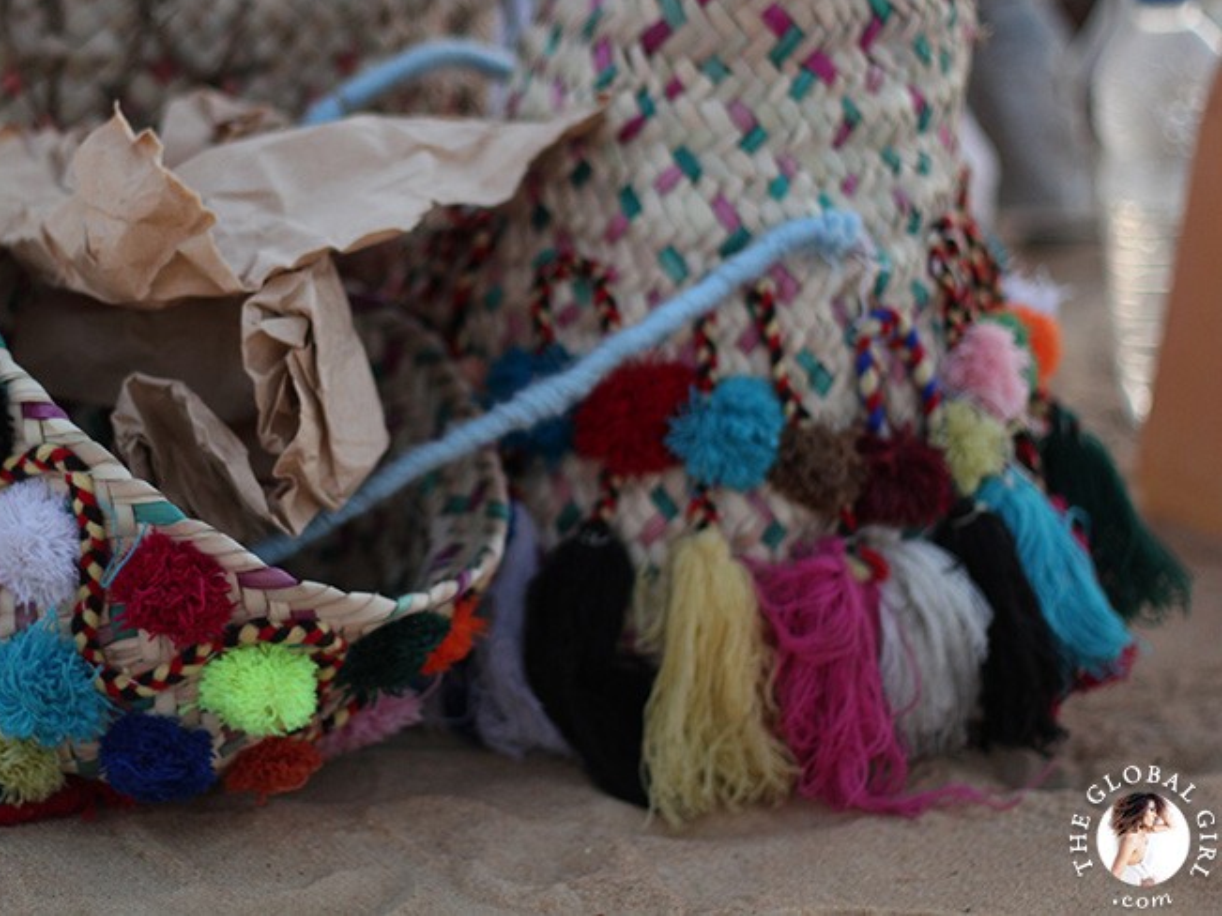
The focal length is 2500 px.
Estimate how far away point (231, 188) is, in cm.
89.8
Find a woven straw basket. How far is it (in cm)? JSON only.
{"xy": [714, 171], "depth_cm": 92.6}
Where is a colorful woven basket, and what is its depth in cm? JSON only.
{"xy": [778, 383], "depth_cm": 91.7}
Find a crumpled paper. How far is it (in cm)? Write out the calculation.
Location: (250, 258)
Edge pixels: (92, 325), (594, 122)
Size in the image = √((594 - 92)² + (325 - 122)²) = 541 px
Real size ≈ 18.8 cm
Depth = focal length · real size / size in the image = 2500 · 18.8 / 541 = 86.9 cm
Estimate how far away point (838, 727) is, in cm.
89.2
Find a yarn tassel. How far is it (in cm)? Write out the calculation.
Location: (710, 689)
Edge pixels: (710, 528), (710, 809)
Size in the image = 809 - 528 = 281 px
Real size ≈ 10.1 cm
Depth = focal length · real size / size in the image = 2500 · 10.1 / 281 = 89.9 cm
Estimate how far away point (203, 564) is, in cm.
80.6
